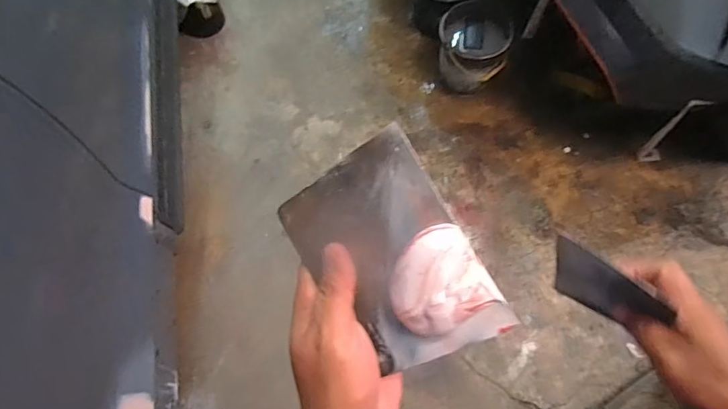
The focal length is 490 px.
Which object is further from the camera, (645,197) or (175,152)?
(645,197)

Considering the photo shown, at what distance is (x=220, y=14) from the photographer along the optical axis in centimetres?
190.5

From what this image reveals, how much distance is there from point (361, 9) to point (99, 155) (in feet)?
4.269

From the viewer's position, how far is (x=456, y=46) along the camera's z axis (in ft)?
5.486

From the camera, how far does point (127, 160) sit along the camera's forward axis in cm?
107.5

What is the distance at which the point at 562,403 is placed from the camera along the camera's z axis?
1.388m

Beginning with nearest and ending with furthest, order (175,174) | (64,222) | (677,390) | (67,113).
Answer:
(677,390) < (64,222) < (67,113) < (175,174)

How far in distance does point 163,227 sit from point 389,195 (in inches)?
39.87

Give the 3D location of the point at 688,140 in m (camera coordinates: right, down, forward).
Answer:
(1.098, -0.216, 1.684)

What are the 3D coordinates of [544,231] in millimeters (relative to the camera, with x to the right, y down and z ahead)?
(583, 87, 1599)

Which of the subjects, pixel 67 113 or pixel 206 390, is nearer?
pixel 67 113

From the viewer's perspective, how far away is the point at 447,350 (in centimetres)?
30.2

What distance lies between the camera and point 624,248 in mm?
1561

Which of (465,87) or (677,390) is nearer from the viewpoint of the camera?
(677,390)

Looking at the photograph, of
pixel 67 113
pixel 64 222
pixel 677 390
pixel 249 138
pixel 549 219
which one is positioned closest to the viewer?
pixel 677 390

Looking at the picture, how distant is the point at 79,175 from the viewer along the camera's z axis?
862 mm

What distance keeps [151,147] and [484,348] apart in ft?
3.472

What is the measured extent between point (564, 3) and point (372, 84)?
72.0cm

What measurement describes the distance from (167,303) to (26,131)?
543 mm

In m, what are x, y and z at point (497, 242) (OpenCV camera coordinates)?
(0.429, 0.122, 1.590)

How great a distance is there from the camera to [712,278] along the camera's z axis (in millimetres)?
1522

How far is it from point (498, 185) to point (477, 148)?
0.514ft

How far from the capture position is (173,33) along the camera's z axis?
1501 millimetres
